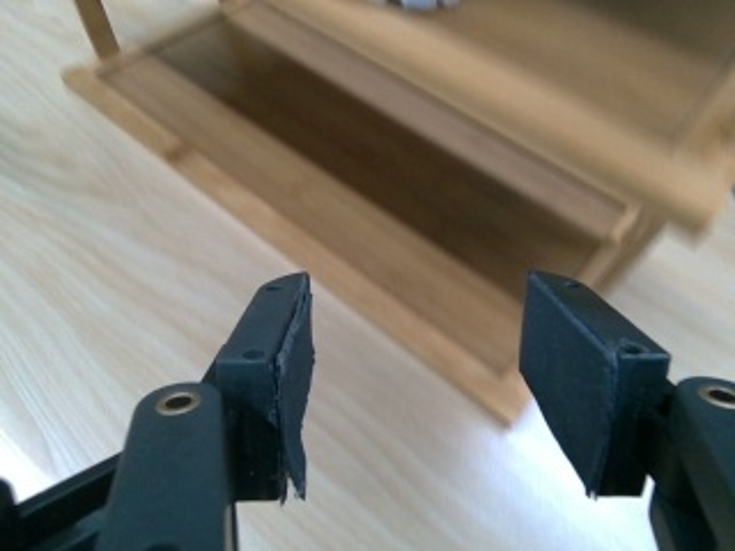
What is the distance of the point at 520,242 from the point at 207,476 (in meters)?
0.34

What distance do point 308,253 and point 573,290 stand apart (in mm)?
272

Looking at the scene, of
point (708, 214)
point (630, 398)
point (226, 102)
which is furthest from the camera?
point (226, 102)

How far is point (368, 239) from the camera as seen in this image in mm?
361

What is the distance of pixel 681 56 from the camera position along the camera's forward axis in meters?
0.18

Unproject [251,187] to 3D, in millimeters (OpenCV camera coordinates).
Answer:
(-88, -67, 383)

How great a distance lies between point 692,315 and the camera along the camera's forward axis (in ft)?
1.13

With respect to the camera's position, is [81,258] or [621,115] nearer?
[621,115]

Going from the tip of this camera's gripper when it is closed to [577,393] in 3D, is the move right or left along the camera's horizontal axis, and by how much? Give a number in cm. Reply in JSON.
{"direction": "right", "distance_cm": 2.3}

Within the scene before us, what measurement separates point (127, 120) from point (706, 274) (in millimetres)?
469

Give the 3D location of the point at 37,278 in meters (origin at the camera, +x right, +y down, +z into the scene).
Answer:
(-0.221, 0.002, 0.336)

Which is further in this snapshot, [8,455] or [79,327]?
[79,327]

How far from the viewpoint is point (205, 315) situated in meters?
0.33

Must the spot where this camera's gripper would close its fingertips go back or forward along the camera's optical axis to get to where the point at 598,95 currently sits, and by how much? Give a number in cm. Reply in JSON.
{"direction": "forward", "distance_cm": 5.5}

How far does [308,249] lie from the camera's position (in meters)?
0.35

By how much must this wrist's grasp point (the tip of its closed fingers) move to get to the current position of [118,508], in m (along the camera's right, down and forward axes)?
(-0.036, 0.017, -0.062)

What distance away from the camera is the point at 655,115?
0.539 feet

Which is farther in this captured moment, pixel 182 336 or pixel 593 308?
pixel 182 336

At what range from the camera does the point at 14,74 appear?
17.70 inches

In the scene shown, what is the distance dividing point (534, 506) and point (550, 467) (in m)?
0.02

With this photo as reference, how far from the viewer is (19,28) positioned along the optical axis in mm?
488

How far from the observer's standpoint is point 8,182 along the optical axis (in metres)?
0.38

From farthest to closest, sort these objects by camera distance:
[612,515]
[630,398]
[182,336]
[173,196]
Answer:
[173,196]
[182,336]
[612,515]
[630,398]

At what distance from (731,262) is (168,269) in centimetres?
41.3

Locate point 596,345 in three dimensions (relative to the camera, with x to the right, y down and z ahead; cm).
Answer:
(3.4, 1.0, 7.3)

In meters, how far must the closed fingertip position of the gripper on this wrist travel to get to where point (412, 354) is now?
0.21

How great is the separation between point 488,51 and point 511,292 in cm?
19.6
